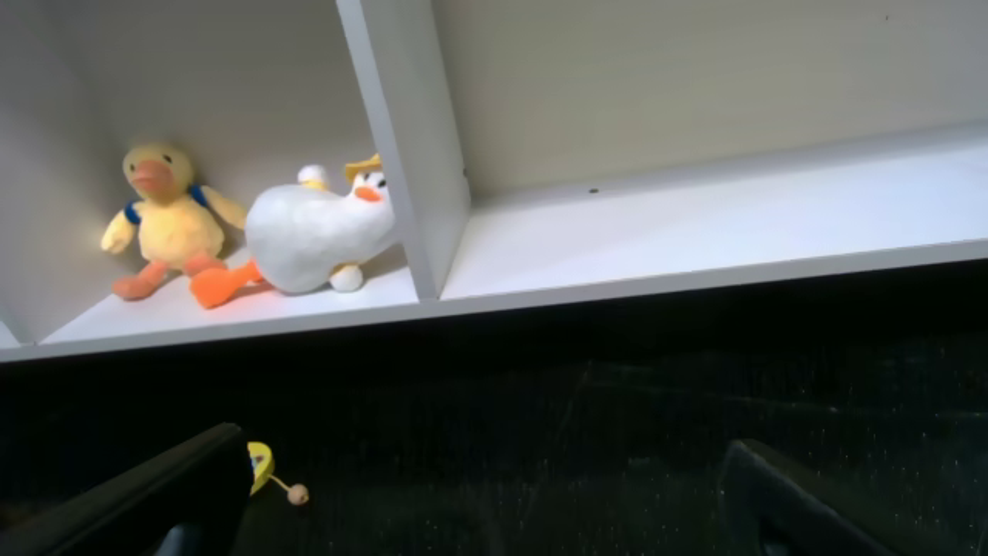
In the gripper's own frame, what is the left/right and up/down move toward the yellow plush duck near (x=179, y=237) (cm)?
It's 26.9cm to the left and 9.3cm down.

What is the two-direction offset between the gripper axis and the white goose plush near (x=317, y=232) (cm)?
It's 12.1cm to the left and 5.6cm down.

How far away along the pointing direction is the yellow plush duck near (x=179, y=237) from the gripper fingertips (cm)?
31.3cm ahead.

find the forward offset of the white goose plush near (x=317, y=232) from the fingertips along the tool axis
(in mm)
That'd be 237mm.

